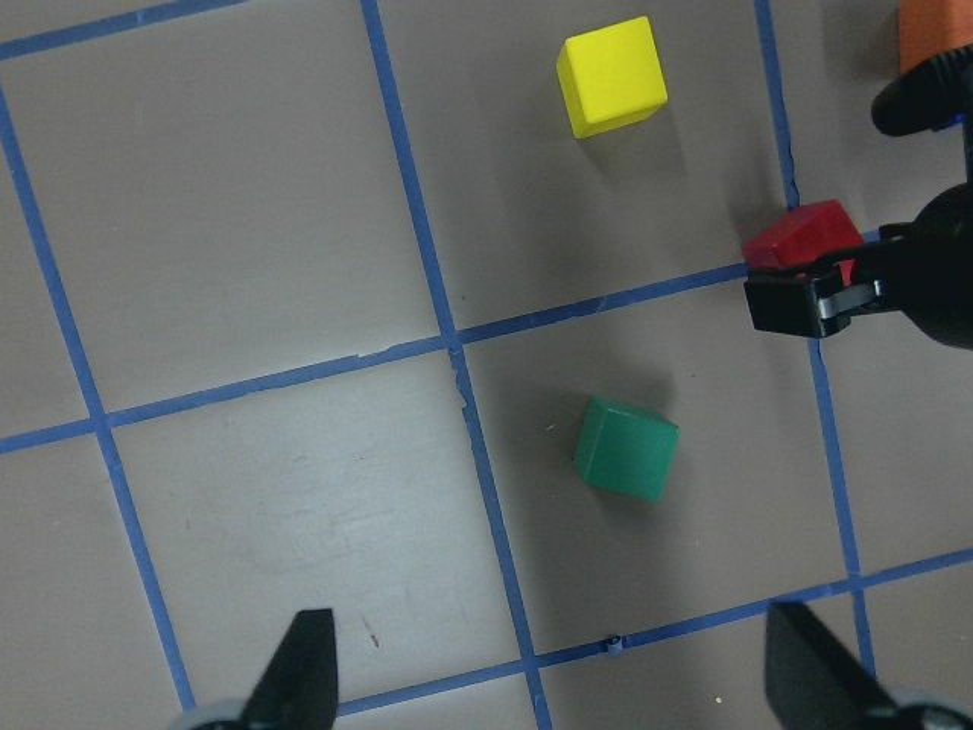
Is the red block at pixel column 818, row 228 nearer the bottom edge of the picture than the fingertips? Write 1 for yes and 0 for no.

0.

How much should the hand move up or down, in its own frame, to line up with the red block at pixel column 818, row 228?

The gripper should go 11.0 cm up.

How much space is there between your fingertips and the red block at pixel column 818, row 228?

It measures 34.8 cm.

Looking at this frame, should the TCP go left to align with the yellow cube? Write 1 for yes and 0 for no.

0

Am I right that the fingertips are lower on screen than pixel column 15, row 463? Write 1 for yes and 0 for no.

1.

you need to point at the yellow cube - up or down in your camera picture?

Direction: up.

